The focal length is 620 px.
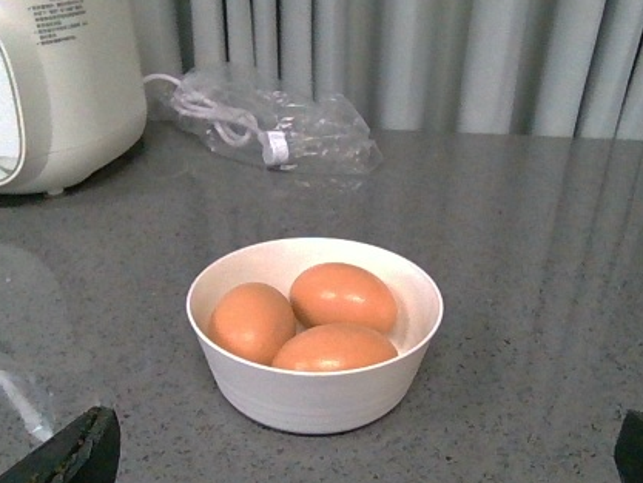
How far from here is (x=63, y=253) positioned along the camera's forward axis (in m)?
0.419

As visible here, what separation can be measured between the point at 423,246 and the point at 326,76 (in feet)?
1.043

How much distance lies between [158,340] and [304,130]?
0.301 meters

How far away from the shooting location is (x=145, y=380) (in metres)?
0.301

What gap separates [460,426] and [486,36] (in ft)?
1.661

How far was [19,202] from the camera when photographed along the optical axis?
49.4 cm

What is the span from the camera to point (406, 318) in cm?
30.9

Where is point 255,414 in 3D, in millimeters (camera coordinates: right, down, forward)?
(-29, 76, 265)

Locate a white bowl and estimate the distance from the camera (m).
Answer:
(316,388), 0.240 m

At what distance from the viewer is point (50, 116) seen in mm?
460

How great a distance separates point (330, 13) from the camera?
2.165ft

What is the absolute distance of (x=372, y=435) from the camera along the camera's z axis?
0.270 meters

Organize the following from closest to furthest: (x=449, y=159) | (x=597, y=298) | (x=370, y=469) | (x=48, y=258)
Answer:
1. (x=370, y=469)
2. (x=597, y=298)
3. (x=48, y=258)
4. (x=449, y=159)

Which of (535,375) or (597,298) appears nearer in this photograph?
(535,375)

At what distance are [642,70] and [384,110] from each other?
0.274 meters

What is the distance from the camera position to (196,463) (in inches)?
9.92

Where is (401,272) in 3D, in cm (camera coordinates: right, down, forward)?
(4.1, 1.6, 31.9)

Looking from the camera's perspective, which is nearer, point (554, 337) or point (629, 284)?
point (554, 337)
